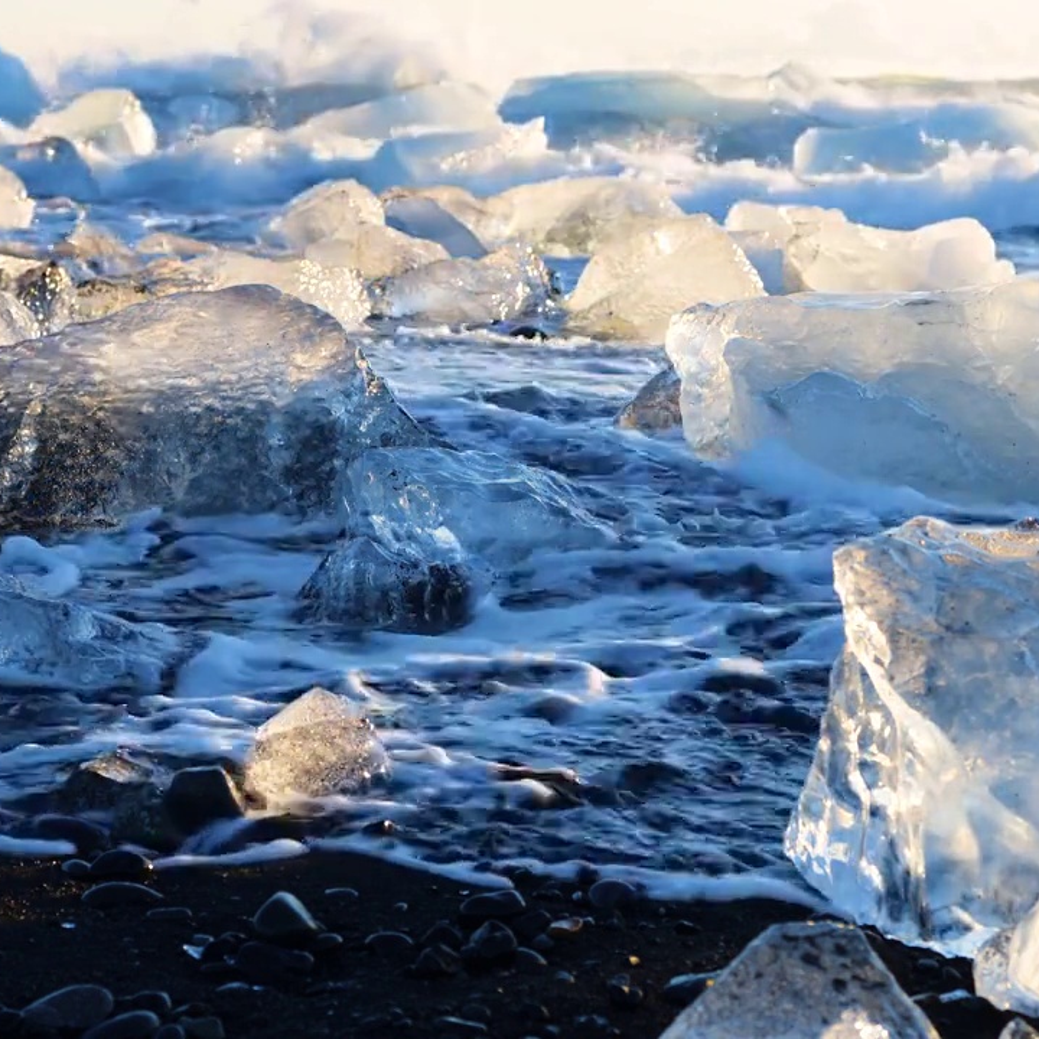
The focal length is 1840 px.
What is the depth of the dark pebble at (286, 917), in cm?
215.0
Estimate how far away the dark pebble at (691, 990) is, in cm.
204.1
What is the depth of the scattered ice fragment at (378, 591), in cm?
355.9
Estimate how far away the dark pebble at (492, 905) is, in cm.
222.7
